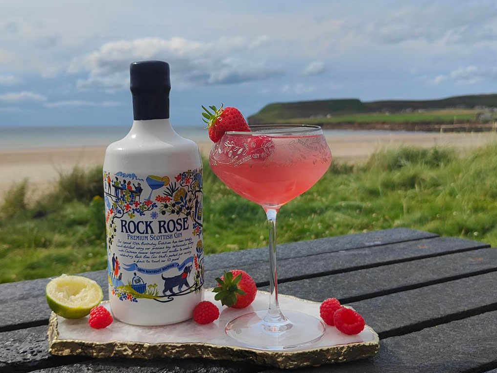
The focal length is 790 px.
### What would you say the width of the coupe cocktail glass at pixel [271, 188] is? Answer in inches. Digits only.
3.3

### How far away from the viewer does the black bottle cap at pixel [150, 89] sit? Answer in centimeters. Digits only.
68.7

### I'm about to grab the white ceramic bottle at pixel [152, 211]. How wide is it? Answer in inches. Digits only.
3.3

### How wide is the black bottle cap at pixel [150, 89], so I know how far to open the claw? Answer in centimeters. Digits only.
3.5

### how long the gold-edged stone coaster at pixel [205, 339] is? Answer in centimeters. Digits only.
27.9

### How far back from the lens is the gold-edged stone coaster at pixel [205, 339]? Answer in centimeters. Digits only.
67.3

